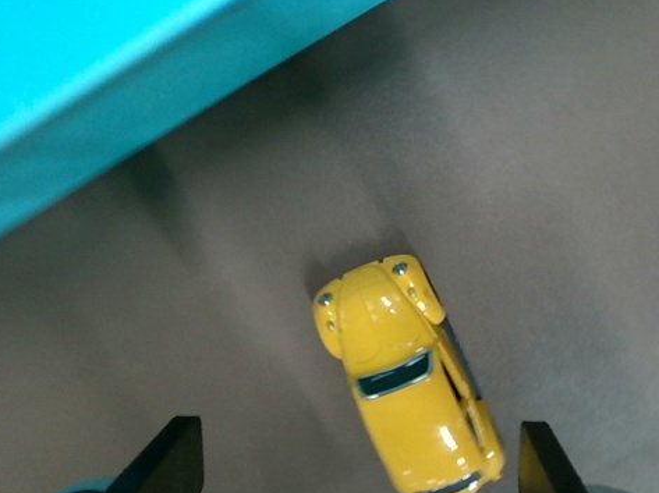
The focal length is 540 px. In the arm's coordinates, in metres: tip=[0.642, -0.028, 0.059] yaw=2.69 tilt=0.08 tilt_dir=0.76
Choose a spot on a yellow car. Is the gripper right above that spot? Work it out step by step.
Yellow car: pixel (410, 380)
Spot straight below the gripper: (370, 403)
Gap right in the image ≈ 0.015 m
Gap up in the image ≈ 0.008 m
Image right, in the arm's axes = (cos(yaw), sin(yaw)) = (cos(2.69), sin(2.69)) = (-0.900, 0.436)
Image up, in the arm's axes = (-sin(yaw), cos(yaw)) = (-0.436, -0.900)
Move = gap right · image right + gap up · image up = 0.015 · (-0.900, 0.436) + 0.008 · (-0.436, -0.900) = (-0.017, -0.001) m
Target = tip + move = (0.642, -0.028) + (-0.017, -0.001) = (0.625, -0.029) m
Length of the move = √((-0.017)² + (-0.001)²) = 0.017 m
Lined up (within 0.02 m)? 0.017 < 0.02, so yes
